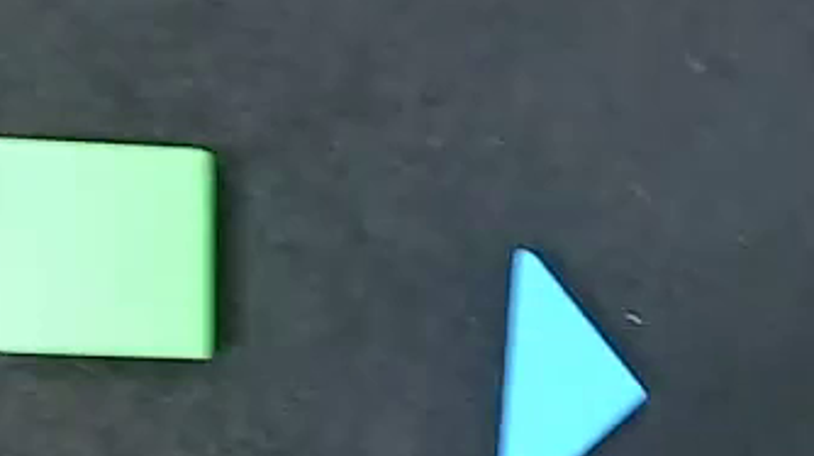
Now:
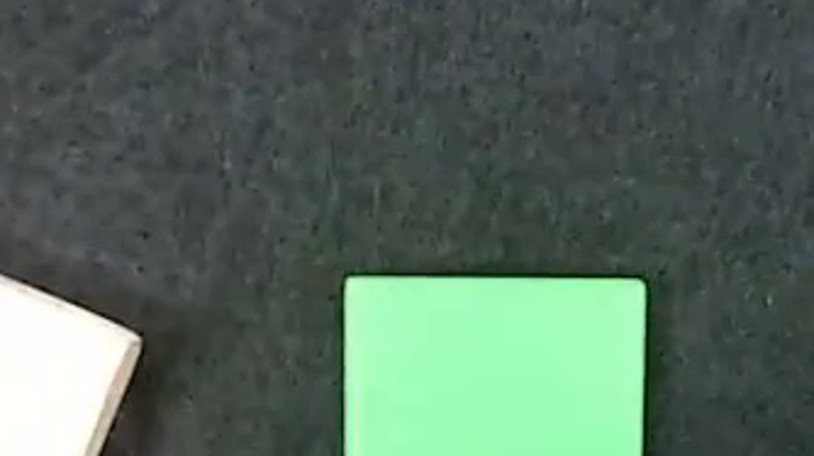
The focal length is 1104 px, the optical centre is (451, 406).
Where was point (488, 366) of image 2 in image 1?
[94, 208]
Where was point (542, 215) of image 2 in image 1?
[145, 101]
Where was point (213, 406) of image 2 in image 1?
out of view
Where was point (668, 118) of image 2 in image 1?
[238, 34]
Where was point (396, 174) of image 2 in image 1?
[34, 66]
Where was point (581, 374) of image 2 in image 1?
[163, 216]
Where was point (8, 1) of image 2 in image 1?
out of view
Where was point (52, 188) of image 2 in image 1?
out of view
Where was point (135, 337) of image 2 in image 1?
out of view
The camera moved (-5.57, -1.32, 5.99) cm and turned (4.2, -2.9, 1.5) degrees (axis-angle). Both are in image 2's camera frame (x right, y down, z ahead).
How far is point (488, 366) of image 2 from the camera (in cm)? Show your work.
Match in image 1: (94, 208)
Lens distortion: small
Without the rotation = (94, 208) rotated by (-4.2, 2.9, -1.5) degrees = (154, 301)
Disparity in x = 154 - 488 = -334 px
Pixels from centre = 154 - 451 = -297 px
Depth = (focal length * move right - pixels from centre * move ahead) / disparity = (1104 * (-5.57) - (-297) * 5.99) / (-334) = (-6149.28 - (-1779.03)) / (-334) = -4370.25 / (-334) = 13.1 cm
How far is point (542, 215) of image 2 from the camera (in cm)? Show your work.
Match in image 1: (145, 101)
Lens distortion: small
Without the rotation = (145, 101) rotated by (-4.2, 2.9, -1.5) degrees = (202, 197)
Disparity in x = 202 - 542 = -340 px
Pixels from centre = 202 - 451 = -249 px
Depth = (focal length * move right - pixels from centre * move ahead) / disparity = (1104 * (-5.57) - (-249) * 5.99) / (-340) = (-6149.28 - (-1491.51)) / (-340) = -4657.77 / (-340) = 13.7 cm
